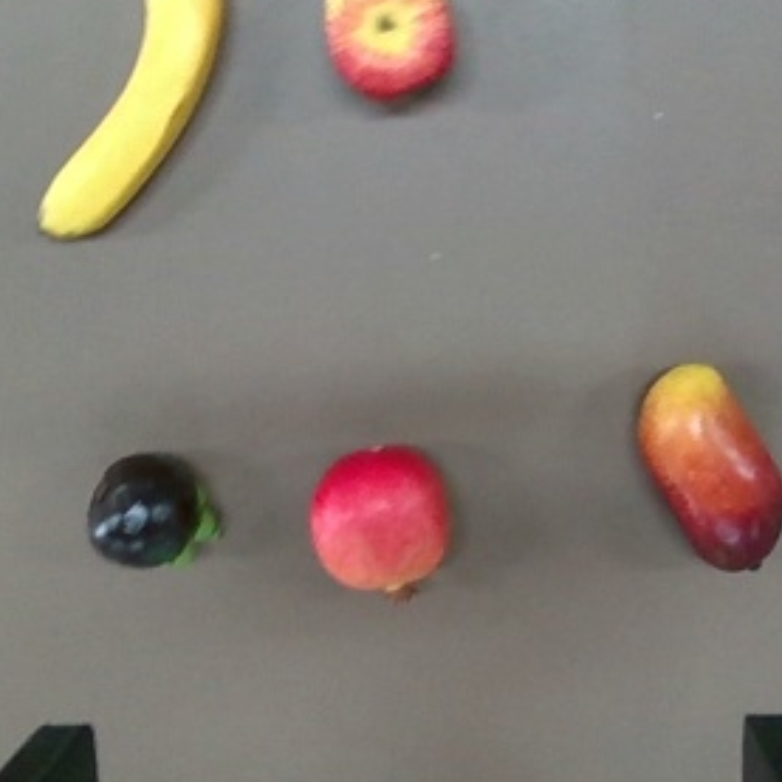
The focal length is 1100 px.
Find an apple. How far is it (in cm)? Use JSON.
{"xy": [391, 38], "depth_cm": 53.5}
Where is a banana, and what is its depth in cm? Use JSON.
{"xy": [134, 136], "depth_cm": 57.1}
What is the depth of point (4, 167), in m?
0.60
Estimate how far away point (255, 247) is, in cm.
61.2
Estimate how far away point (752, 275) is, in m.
0.62
